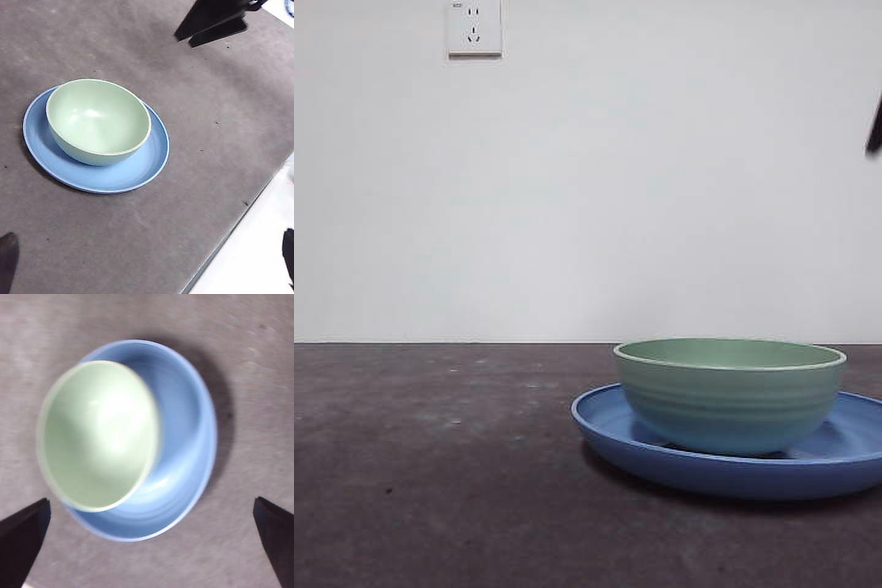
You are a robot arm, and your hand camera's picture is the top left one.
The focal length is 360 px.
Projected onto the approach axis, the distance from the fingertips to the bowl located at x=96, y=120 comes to 15.9 inches.
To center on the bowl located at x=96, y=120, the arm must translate left.
